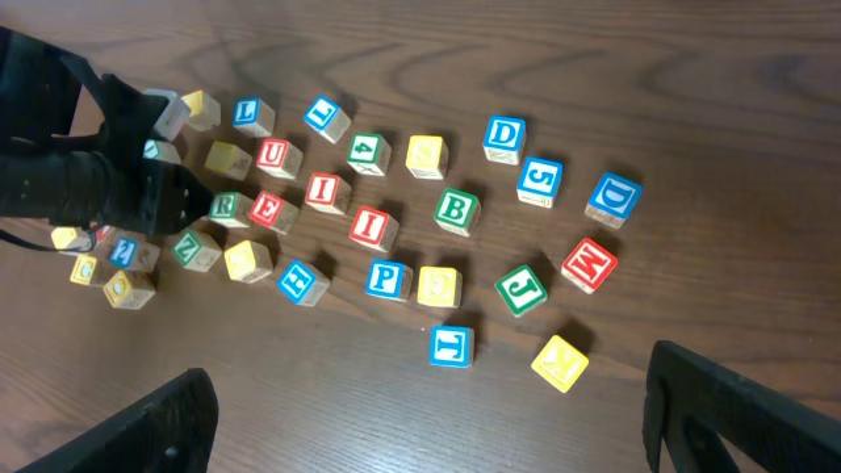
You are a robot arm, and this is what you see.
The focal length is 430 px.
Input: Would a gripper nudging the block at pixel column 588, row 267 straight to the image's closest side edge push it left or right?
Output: right
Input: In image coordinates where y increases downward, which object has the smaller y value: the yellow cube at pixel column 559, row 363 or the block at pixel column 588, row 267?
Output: the block
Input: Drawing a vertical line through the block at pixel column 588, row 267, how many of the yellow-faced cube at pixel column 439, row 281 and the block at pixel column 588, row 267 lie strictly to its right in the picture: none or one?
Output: none
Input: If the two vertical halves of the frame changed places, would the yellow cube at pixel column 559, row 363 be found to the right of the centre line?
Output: no
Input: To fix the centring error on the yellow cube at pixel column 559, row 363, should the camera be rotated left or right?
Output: right
